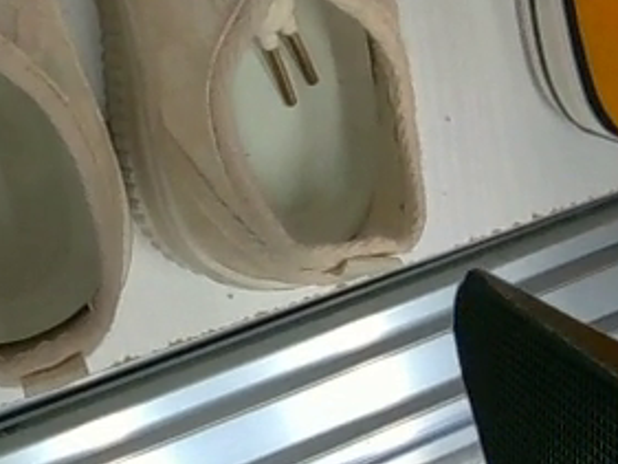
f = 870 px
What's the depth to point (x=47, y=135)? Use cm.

21.1 centimeters.

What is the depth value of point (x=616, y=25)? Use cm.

28.1 centimeters.

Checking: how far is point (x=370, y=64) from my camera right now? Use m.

0.226 meters.

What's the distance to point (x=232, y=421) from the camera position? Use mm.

313 millimeters.

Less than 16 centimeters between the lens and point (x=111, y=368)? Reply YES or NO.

NO.

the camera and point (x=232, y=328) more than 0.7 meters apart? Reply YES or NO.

NO.

